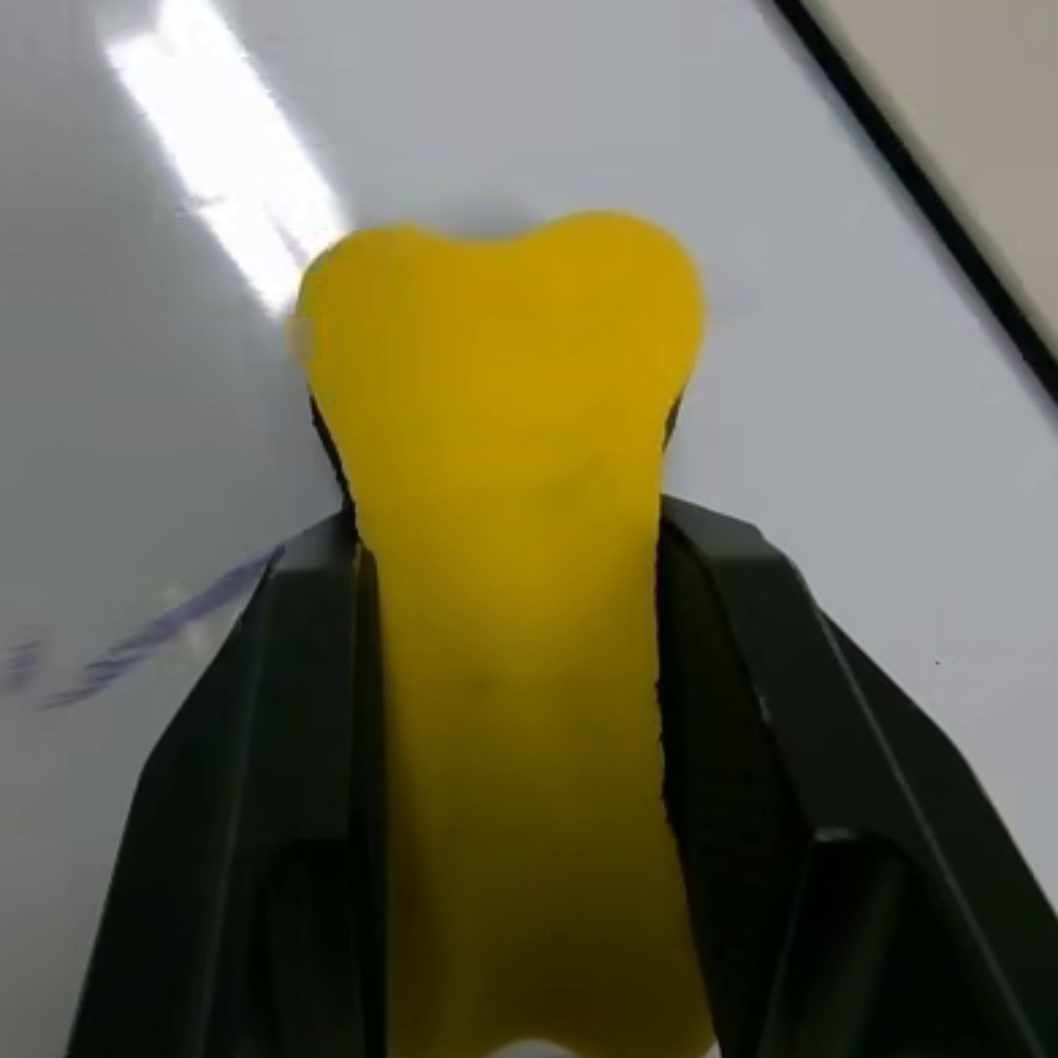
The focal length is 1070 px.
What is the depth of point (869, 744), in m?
0.066
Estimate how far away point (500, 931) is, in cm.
8.2
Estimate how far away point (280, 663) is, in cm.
7.3
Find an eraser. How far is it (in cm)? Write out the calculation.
Location: (497, 614)
Endpoints: (499, 241), (508, 1044)
Size in the image = sqrt((508 - 499)**2 + (1044 - 241)**2) = 803 px
Actual size ~ 6.3 cm
Distance from the camera = focal length * actual size / size in the image = 1070 * 6.3 / 803 = 8.4 cm
